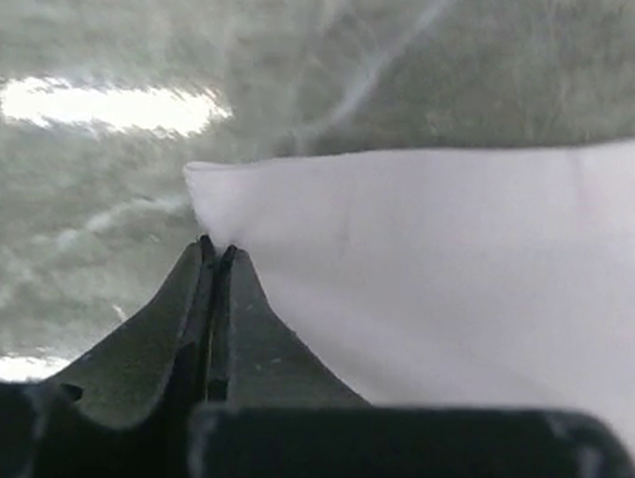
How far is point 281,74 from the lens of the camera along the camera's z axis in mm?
213

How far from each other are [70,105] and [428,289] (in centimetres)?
12.3

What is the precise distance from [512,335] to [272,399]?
0.168 meters

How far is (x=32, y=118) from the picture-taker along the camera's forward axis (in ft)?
0.688

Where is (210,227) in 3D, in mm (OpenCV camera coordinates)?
(-33, -4, 219)

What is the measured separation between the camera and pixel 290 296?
0.222 metres

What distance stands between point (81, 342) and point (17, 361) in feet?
0.071

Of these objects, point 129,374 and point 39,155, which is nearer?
point 129,374

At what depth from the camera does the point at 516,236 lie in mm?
227

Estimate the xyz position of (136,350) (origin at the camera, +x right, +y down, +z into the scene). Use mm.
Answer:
(-23, 14, 90)

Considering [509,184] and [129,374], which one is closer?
[129,374]

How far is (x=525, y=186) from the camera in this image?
22.5 cm

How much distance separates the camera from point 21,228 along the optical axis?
8.50 inches

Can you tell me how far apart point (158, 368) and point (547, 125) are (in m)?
0.171

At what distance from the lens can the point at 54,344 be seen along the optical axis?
224 mm

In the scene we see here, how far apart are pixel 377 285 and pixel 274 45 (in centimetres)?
8.0

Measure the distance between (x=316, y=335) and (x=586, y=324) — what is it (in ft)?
0.274

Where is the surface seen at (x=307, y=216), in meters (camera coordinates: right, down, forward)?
(-0.003, -0.007, 0.221)

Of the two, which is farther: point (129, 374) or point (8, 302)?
point (8, 302)

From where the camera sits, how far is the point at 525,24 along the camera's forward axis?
0.216 m

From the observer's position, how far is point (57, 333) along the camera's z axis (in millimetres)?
223
